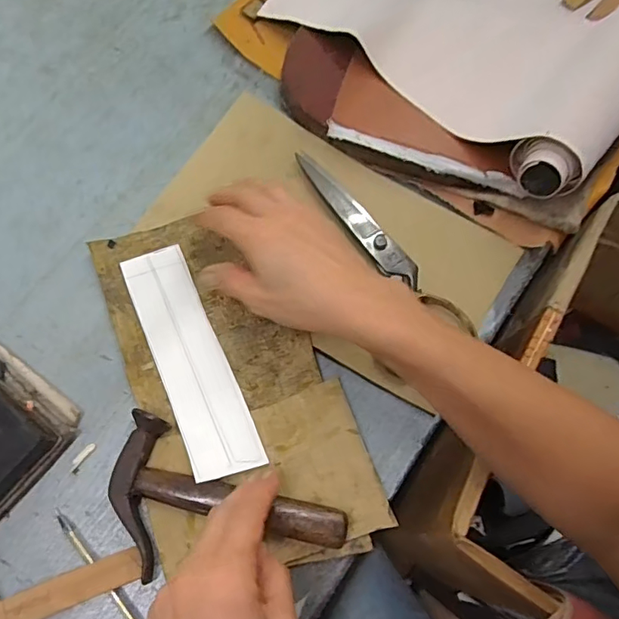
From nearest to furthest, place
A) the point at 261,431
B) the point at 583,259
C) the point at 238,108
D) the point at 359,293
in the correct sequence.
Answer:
the point at 359,293 < the point at 261,431 < the point at 583,259 < the point at 238,108

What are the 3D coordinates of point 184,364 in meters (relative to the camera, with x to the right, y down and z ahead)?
(-0.102, 0.046, 0.393)

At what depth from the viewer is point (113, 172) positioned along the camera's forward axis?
468 mm

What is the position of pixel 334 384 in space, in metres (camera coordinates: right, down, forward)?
(0.018, 0.061, 0.396)

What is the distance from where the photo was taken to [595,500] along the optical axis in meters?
0.303

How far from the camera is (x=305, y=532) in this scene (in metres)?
0.332

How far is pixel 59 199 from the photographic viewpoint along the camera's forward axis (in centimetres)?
44.9

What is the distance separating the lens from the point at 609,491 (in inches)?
11.81

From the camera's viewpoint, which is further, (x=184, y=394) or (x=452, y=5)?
(x=452, y=5)

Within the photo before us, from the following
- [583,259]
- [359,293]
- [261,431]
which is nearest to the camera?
[359,293]

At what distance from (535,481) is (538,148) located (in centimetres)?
26.2

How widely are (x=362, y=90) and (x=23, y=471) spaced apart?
44.1 centimetres

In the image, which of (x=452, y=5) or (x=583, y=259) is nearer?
(x=583, y=259)

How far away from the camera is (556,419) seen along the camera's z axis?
1.029ft

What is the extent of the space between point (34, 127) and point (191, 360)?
28.6 centimetres

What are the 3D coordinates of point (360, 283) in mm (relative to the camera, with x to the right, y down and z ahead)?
(30, -14, 331)

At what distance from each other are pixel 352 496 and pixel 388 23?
0.467 m

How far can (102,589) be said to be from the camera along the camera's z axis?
1.046 ft

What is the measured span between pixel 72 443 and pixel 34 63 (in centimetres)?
38.9

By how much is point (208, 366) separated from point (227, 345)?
0.023m

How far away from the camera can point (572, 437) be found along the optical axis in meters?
0.310

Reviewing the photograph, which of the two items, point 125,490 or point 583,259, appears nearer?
point 125,490

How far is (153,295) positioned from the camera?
0.412 metres
